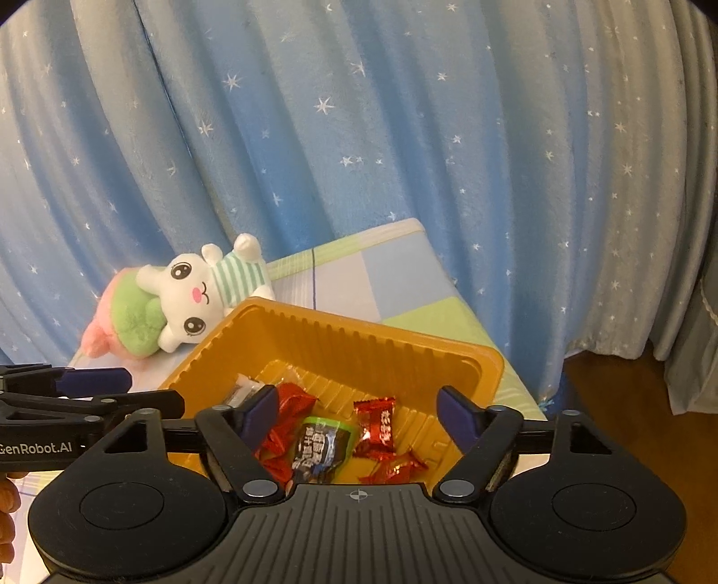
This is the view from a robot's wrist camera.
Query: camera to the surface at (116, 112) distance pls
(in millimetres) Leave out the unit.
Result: 372
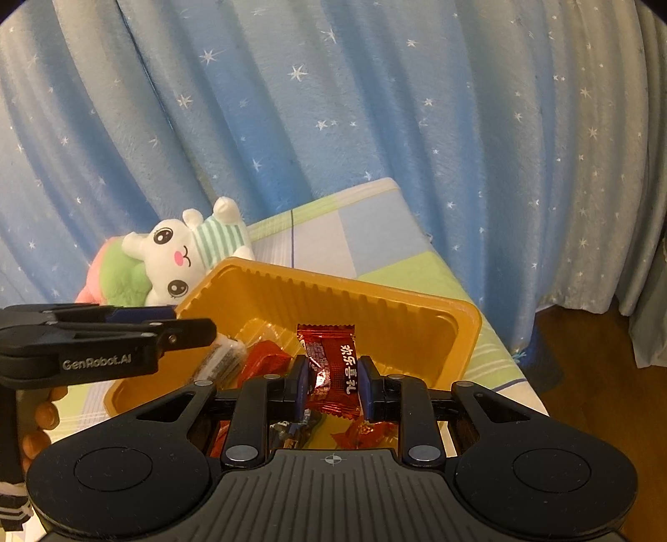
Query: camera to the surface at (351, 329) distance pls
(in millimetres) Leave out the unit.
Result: 151
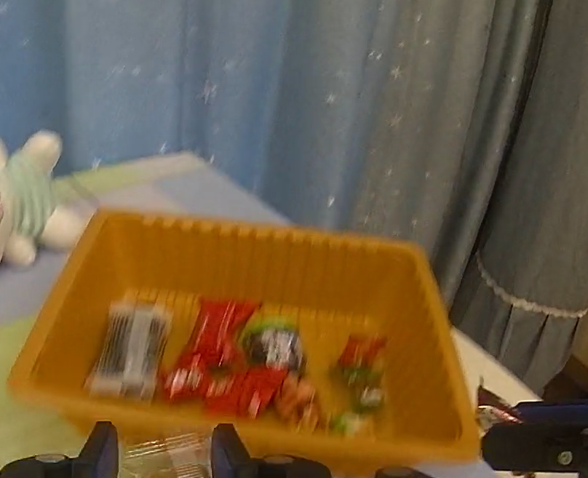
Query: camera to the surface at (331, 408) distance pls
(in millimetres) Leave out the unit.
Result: 372
